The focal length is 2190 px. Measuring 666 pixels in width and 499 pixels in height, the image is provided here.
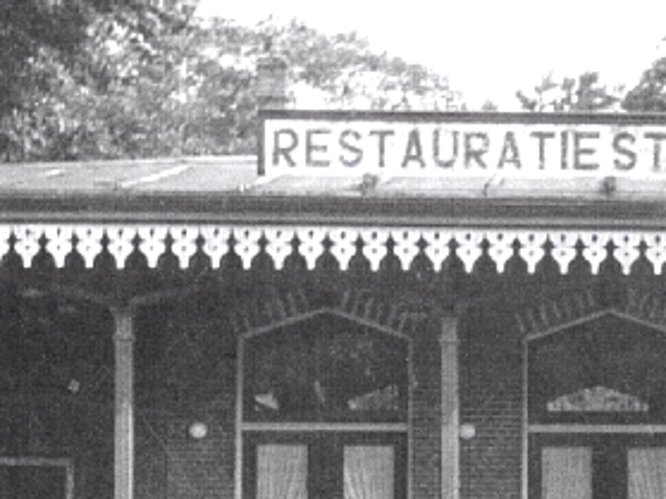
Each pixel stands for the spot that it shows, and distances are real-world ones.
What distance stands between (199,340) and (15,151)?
11.3 meters

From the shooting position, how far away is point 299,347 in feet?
61.1

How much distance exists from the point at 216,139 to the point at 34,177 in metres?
24.0

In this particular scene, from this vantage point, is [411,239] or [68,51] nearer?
[411,239]

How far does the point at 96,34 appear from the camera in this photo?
30.0 meters

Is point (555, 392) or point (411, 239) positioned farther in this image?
point (555, 392)

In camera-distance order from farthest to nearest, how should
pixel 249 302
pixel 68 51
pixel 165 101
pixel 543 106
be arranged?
1. pixel 543 106
2. pixel 165 101
3. pixel 68 51
4. pixel 249 302

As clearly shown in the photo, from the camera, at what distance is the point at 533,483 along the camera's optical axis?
18.4 metres

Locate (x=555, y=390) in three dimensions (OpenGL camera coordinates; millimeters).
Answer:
(1877, -1190, -18476)

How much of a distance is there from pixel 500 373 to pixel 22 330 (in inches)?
165

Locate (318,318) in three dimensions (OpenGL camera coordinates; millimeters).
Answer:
(-121, -584, -18534)

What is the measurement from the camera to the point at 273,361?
18.6 m

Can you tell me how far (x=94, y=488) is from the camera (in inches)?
761

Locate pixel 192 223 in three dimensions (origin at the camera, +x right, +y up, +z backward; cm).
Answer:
(-98, 18, -1540)

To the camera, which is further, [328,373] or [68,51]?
[68,51]

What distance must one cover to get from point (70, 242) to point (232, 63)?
30555 mm

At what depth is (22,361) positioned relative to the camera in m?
19.2

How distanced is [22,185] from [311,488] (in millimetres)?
4097

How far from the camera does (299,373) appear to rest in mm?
18600

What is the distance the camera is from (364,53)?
48.8 metres

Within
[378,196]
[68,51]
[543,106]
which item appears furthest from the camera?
[543,106]

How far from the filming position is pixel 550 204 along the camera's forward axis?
15.2 m

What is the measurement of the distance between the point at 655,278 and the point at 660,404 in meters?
1.58
